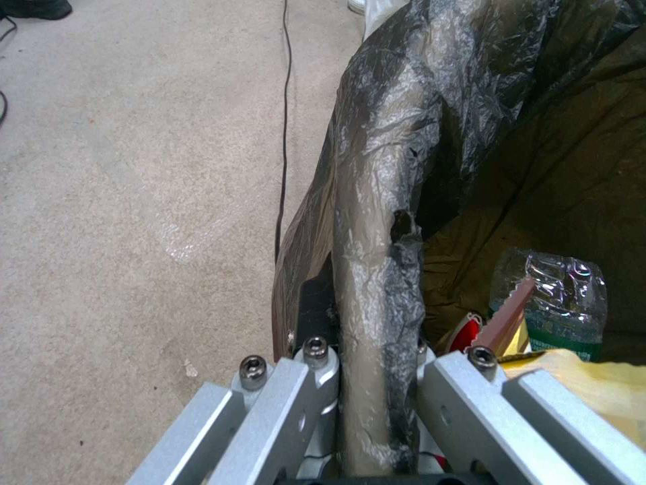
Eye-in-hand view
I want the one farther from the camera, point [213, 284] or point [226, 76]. Point [226, 76]
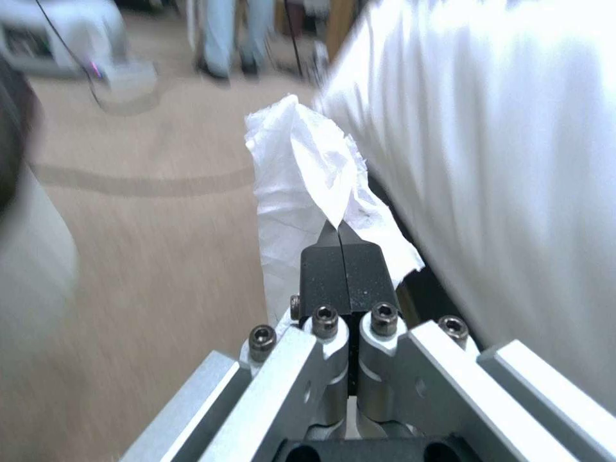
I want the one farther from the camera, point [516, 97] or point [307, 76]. Point [307, 76]
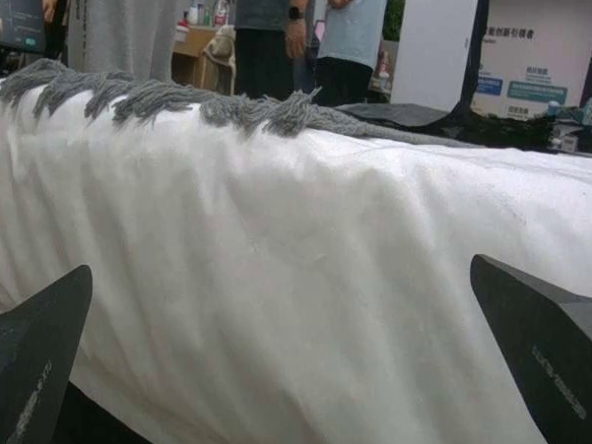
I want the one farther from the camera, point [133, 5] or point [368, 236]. Point [133, 5]
